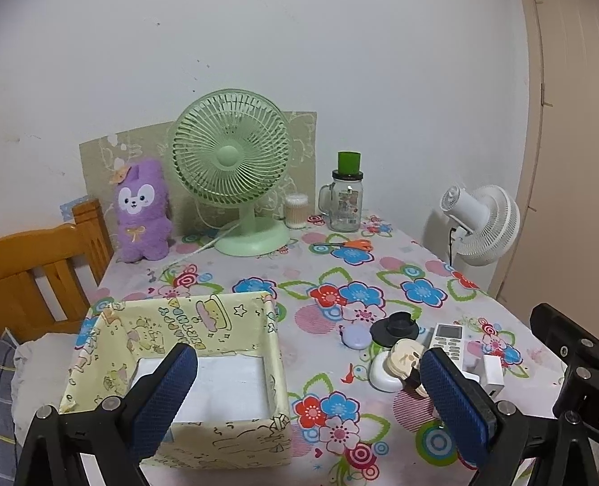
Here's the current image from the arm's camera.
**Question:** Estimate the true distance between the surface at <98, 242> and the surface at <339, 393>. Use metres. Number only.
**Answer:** 0.616

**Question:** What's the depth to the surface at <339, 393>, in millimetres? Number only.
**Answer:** 269

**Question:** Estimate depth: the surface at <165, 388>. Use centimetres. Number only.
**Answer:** 7.7

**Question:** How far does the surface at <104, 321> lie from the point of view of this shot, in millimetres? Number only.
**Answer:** 236

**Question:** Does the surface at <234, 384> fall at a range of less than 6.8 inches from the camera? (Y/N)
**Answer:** N

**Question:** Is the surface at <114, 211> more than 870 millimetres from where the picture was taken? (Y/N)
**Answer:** N

